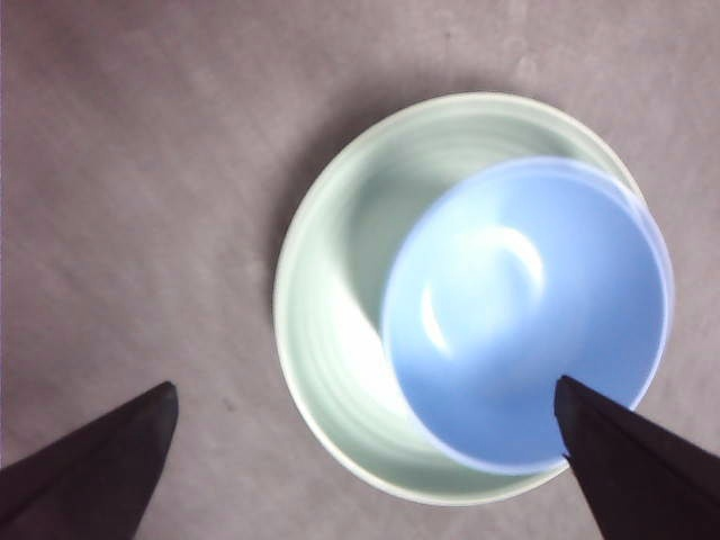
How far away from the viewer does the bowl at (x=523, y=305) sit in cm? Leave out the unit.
27.5
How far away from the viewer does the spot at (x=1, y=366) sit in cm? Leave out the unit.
23.7
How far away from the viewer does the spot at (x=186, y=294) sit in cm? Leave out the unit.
24.8
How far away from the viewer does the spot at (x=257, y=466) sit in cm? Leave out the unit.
26.6
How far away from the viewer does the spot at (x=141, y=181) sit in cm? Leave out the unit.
23.7
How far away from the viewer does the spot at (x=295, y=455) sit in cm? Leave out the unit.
26.9
